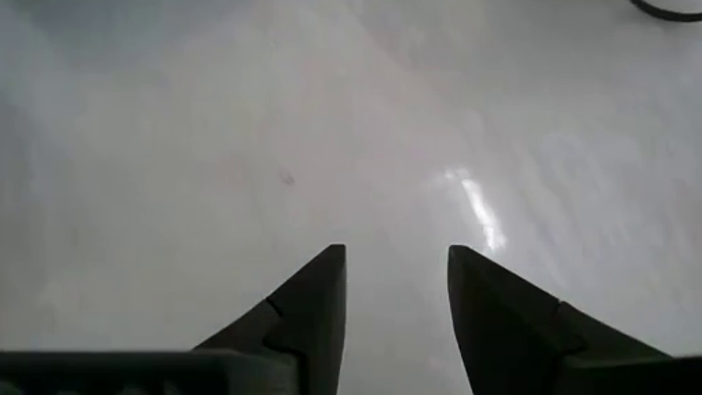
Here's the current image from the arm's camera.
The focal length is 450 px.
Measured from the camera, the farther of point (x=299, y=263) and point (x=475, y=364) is point (x=299, y=263).
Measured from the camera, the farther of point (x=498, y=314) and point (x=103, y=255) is point (x=103, y=255).
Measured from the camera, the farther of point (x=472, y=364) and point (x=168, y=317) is point (x=168, y=317).
